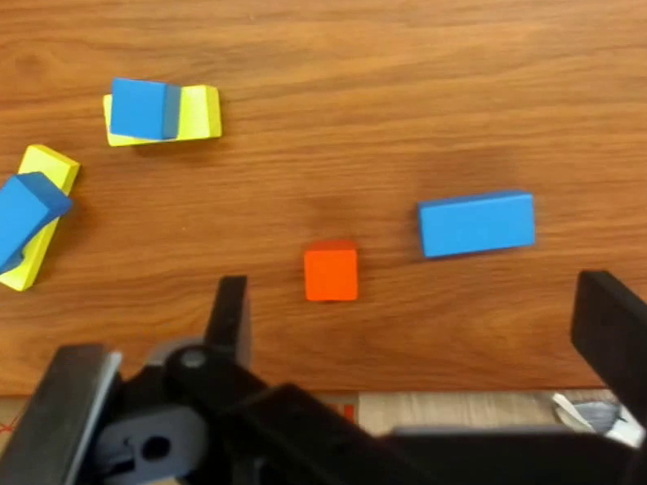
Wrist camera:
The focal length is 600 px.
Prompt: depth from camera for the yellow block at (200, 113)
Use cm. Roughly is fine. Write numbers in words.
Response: thirty-three centimetres

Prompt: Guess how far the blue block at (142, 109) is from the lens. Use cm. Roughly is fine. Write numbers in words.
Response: thirty centimetres

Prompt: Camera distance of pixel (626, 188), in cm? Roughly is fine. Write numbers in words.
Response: thirty-five centimetres

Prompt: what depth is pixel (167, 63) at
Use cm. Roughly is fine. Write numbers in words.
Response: thirty-five centimetres

